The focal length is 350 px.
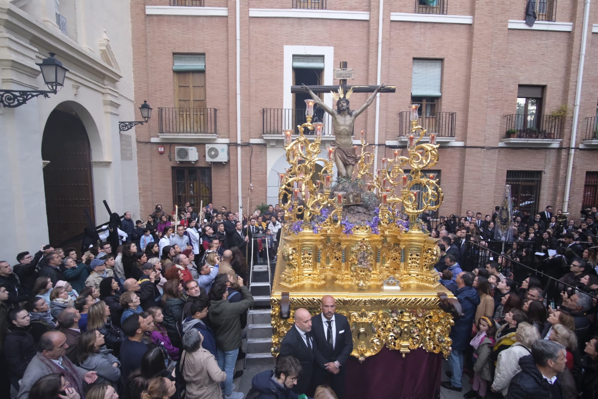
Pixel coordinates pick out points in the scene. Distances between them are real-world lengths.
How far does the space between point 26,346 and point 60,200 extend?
26.3 feet

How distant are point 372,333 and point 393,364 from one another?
52 centimetres

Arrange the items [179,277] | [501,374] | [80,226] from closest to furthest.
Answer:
[501,374]
[179,277]
[80,226]

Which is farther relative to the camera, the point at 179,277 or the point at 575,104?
the point at 575,104

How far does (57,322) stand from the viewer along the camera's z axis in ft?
13.0

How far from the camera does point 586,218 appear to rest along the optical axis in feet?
40.7

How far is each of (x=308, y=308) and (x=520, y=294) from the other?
3350 mm

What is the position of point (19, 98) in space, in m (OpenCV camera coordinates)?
(-4.95, -1.79, 6.16)

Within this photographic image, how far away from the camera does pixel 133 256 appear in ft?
19.1

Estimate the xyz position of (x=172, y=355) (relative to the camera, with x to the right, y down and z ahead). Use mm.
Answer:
(-1434, 1770, 3953)

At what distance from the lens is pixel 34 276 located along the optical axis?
536cm

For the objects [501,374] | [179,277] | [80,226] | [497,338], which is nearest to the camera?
[501,374]

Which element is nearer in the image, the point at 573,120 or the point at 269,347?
the point at 269,347

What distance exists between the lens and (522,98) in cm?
1395

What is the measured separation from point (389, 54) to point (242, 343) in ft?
38.0

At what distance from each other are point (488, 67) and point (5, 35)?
14298 millimetres

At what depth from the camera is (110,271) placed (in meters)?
5.50

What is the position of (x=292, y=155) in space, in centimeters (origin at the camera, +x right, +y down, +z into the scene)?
(-12, -77, 602)

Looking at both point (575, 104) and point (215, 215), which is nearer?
point (215, 215)

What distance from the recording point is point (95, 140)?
32.7 ft

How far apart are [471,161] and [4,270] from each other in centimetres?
1402

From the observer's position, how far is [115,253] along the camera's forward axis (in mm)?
8266

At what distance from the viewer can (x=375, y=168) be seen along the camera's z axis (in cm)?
1341
